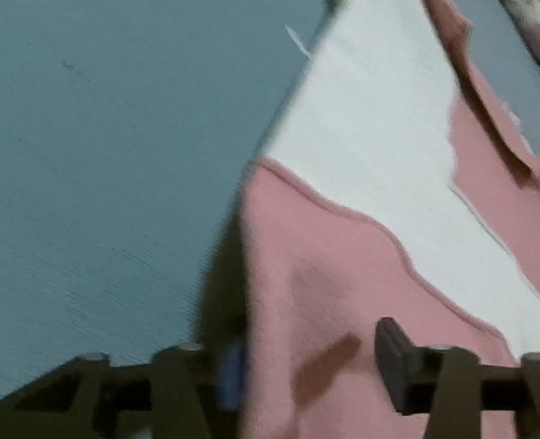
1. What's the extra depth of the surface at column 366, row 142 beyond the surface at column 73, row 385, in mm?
154 mm
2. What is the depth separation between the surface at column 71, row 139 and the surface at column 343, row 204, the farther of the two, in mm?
75 mm
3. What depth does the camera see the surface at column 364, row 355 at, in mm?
183 mm
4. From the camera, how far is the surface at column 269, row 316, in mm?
150 mm
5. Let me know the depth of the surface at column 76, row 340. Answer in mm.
122 mm
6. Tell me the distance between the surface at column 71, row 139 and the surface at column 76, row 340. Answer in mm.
64 mm
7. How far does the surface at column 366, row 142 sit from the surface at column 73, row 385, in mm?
198 mm
